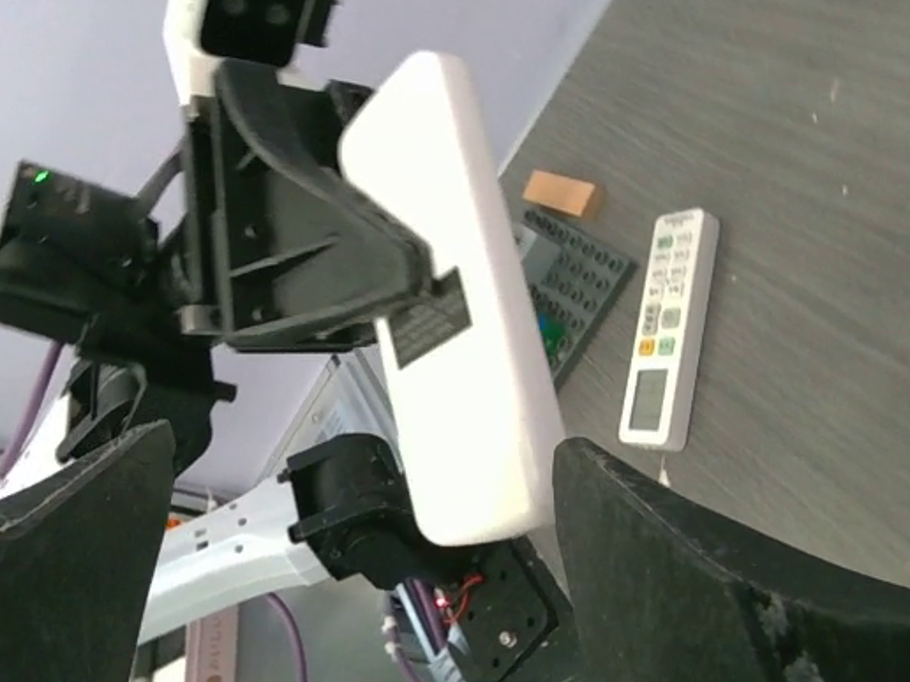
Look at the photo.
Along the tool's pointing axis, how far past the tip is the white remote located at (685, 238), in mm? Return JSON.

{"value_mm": 273}

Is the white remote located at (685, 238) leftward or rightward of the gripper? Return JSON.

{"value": "right"}

